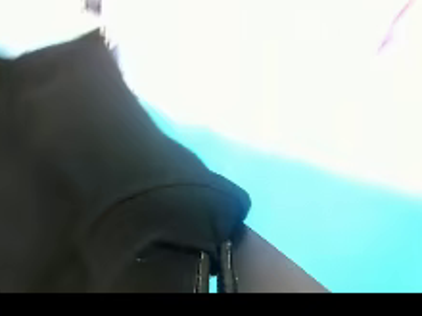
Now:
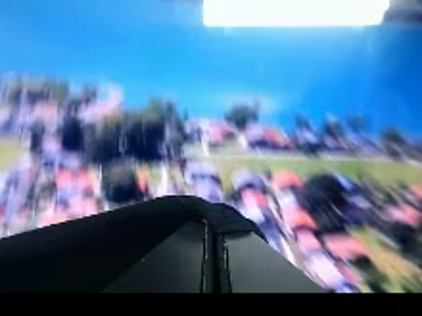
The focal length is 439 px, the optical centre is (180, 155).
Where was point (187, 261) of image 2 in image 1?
on the gripper
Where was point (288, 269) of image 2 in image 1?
on the gripper
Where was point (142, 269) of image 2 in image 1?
on the gripper
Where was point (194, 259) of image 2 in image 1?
on the gripper
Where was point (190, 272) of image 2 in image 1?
on the gripper
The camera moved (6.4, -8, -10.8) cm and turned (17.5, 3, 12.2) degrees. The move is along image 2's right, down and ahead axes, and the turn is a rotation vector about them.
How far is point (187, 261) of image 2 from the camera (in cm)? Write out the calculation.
In image 1: it moves with the camera, so can't triangulate
Estimated depth ≈ 11.7 cm
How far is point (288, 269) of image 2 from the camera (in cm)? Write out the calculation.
In image 1: it moves with the camera, so can't triangulate
Estimated depth ≈ 11.4 cm
